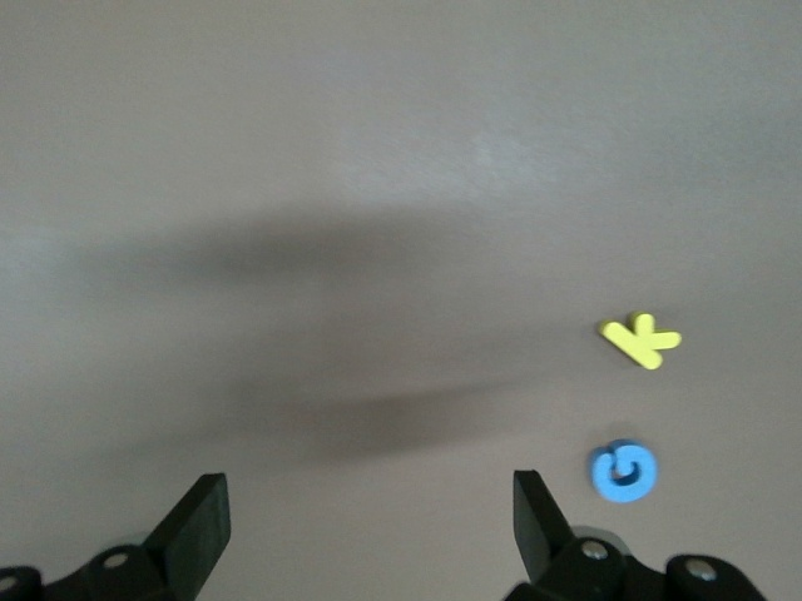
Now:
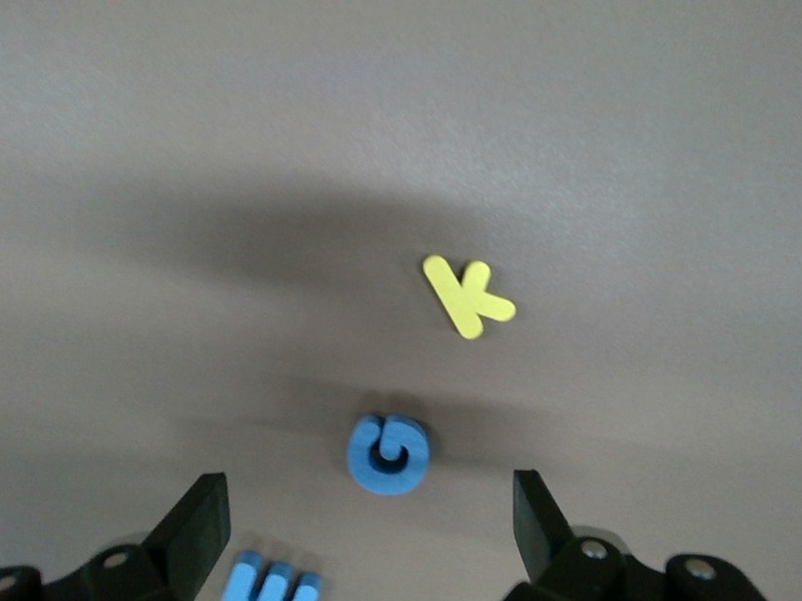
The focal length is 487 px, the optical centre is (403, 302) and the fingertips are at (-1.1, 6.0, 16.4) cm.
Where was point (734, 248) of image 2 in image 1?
out of view
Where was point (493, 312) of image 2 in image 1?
[664, 344]
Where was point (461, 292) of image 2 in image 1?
[637, 339]
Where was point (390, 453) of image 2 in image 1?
[625, 469]
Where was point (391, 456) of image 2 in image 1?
[627, 471]
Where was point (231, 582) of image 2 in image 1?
out of view
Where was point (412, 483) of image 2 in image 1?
[649, 485]
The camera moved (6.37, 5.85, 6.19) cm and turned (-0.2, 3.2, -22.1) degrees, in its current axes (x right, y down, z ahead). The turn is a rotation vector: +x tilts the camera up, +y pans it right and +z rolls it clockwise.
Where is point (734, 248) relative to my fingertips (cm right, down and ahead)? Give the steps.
In image 1: out of view, so can't triangulate
Depth ~ 17.5 cm
Right of the camera ~ 12.1 cm
Down from the camera ~ -2.0 cm
Offset = (right, down, depth) - fingertips = (12.1, -2.0, 17.5) - (-1.1, 6.0, 16.4) = (13.2, -8.0, 1.1) cm
If I closed now, would that point be between the fingertips? no
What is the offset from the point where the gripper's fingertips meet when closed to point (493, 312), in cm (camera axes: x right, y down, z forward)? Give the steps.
In image 1: (664, 344)
Lens distortion: small
With the camera's turn undone = (664, 344) rotated by (0.2, -3.2, 22.1) degrees = (597, 429)
Shift in y = 429 - 312 = 117 px
Pixels from centre = 429 - 302 = 127 px
Depth = (focal length * move down - pixels from centre * move ahead) / shift = (487 * 5.85 - 127 * 6.19) / 117 = (2848.95 - 786.13) / 117 = 2062.82 / 117 = 17.6 cm
Right of the camera = (x - centre x) * depth / focal length = (493 - 403) * 17.6 / 487 = 3.3 cm
Down from the camera = (y - centre y) * depth / focal length = (312 - 302) * 17.6 / 487 = 0.4 cm
Offset = (right, down, depth) - fingertips = (3.3, 0.4, 17.6) - (-1.1, 6.0, 16.4) = (4.4, -5.6, 1.2) cm
If I closed now, would that point be between the fingertips? no
